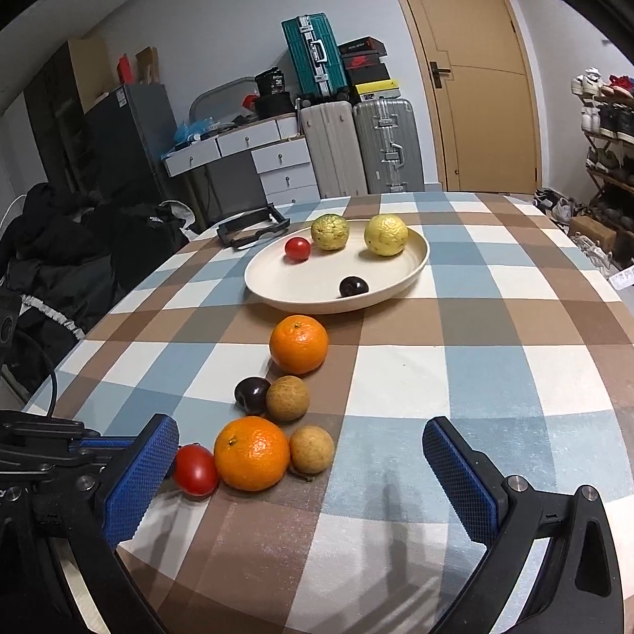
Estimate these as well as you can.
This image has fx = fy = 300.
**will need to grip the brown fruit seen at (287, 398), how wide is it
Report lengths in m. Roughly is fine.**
0.03

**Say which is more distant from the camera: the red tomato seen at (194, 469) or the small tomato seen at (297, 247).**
small tomato

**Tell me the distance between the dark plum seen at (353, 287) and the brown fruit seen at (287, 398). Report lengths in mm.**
130

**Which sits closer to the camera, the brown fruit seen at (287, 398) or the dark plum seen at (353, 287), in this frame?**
brown fruit

